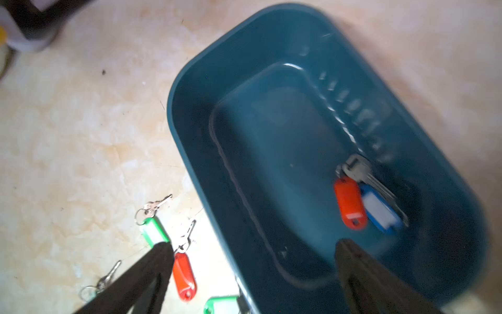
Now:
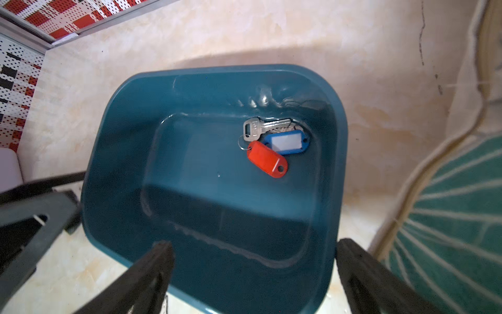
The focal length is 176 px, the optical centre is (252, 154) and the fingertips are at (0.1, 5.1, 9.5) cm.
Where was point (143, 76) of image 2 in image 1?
[307, 11]
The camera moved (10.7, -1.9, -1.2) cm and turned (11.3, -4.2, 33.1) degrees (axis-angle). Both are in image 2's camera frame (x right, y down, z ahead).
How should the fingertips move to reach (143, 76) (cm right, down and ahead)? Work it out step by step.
Same point in image 1: (307, 11)
Lens distortion: small
Without the rotation = (307, 11) rotated by (-11.3, 4.2, -33.1) degrees = (244, 50)
Disparity in x = 244 − 143 = 101 px
Pixels from centre = 244 − 252 = -8 px
Depth = (focal length × move right − pixels from centre × move ahead) / disparity = (176 × 10.7 − (-8) × (-1.2)) / 101 = (1883.2 − 9.6) / 101 = 1873.6 / 101 = 18.6 cm
Right of the camera ≈ -11.7 cm
Down from the camera ≈ -7.6 cm
Offset = (right, down, depth) − fingertips = (-11.7, -7.6, 18.6) − (0.1, 5.1, 9.5) = (-11.8, -12.7, 9.1) cm
Would closing now pinch that exact spot? no
